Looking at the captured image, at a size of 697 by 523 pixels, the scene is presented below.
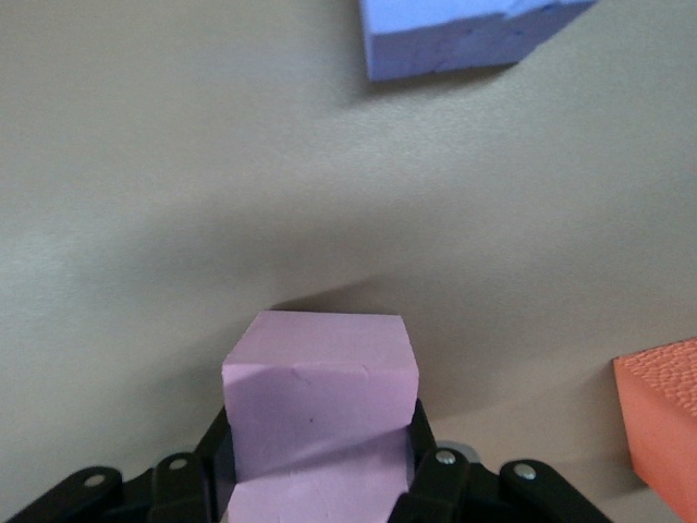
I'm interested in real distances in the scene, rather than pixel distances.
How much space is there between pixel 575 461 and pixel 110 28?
28.2 cm

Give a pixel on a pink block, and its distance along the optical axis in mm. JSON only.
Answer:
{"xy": [318, 404], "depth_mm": 130}

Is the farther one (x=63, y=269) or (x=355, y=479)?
(x=63, y=269)

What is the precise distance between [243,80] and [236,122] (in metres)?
0.017

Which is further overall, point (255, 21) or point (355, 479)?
point (255, 21)

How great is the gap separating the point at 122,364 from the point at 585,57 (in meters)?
0.241

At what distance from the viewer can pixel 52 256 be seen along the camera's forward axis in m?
0.186

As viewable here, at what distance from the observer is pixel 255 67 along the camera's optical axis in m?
0.169

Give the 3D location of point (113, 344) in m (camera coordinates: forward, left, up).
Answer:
(0.194, 0.110, -0.038)

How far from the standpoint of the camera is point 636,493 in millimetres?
206

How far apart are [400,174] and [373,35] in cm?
6.8

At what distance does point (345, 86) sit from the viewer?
17.0cm

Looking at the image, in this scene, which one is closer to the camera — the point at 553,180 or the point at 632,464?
the point at 553,180

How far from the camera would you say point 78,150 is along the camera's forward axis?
177mm

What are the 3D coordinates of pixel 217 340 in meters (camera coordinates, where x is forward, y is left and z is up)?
(0.193, 0.061, -0.036)

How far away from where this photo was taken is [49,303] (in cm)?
19.1

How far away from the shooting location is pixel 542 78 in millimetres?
168

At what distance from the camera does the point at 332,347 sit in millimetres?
144
